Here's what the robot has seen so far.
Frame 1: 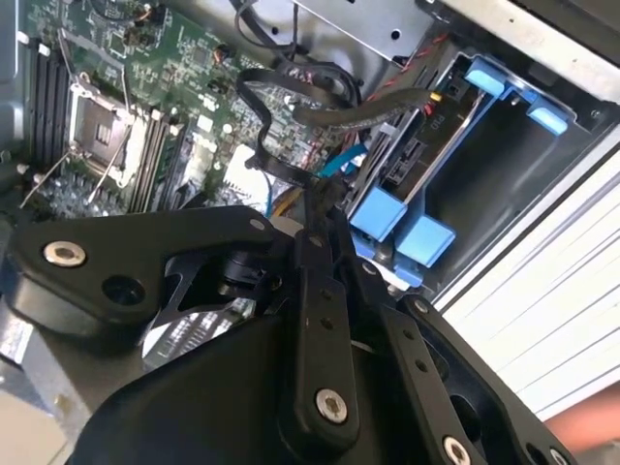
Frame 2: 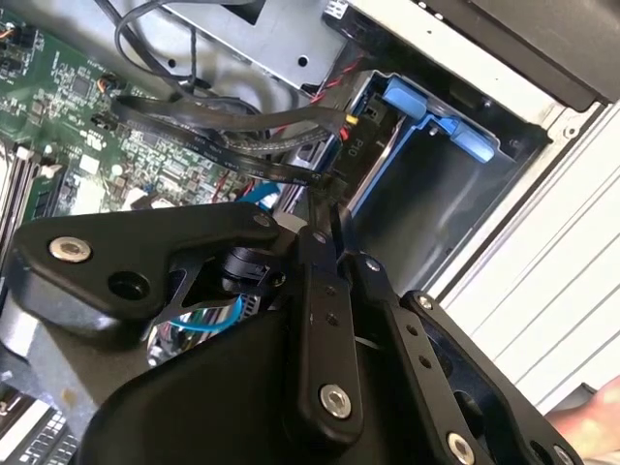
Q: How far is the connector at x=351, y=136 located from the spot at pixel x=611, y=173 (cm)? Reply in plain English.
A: Straight-line distance, the connector at x=351, y=136 to the spot at pixel x=611, y=173: 26.4 cm.
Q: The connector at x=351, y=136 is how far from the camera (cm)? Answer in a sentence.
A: The range from the camera to the connector at x=351, y=136 is 15.1 cm.
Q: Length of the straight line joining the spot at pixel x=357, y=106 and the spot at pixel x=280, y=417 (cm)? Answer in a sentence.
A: The straight-line distance between the spot at pixel x=357, y=106 and the spot at pixel x=280, y=417 is 11.8 cm.
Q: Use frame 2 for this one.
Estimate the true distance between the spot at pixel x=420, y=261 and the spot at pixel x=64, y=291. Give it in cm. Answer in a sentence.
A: The straight-line distance between the spot at pixel x=420, y=261 and the spot at pixel x=64, y=291 is 15.6 cm.
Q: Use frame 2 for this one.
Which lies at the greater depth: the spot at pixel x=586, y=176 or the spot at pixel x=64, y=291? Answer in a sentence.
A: When the spot at pixel x=586, y=176 and the spot at pixel x=64, y=291 are compared by camera distance, the farther is the spot at pixel x=586, y=176.
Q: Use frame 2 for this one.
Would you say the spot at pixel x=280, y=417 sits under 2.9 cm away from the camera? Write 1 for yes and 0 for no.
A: 0
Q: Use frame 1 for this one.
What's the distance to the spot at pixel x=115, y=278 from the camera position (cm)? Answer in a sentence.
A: The camera depth at the spot at pixel x=115, y=278 is 7.2 cm.
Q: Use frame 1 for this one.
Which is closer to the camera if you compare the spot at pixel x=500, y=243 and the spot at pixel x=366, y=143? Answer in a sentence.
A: From the camera's viewpoint, the closer of the spot at pixel x=500, y=243 and the spot at pixel x=366, y=143 is the spot at pixel x=500, y=243.
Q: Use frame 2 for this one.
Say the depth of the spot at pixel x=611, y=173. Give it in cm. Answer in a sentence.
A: The distance between the lens and the spot at pixel x=611, y=173 is 29.6 cm.
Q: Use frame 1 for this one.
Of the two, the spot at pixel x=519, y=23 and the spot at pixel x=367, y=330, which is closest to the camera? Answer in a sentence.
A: Comparing the spot at pixel x=519, y=23 and the spot at pixel x=367, y=330, the smaller distance from the camera belongs to the spot at pixel x=367, y=330.
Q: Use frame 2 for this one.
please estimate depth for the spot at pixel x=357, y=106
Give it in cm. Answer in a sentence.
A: The depth of the spot at pixel x=357, y=106 is 14.9 cm.
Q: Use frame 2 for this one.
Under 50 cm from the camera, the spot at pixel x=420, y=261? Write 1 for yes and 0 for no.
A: 1
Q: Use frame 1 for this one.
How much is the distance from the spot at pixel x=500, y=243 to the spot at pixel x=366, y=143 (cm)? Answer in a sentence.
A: As the crow flies, the spot at pixel x=500, y=243 to the spot at pixel x=366, y=143 is 11.1 cm.
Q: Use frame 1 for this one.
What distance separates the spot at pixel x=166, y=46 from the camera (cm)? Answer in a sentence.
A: The camera depth at the spot at pixel x=166, y=46 is 33.3 cm.
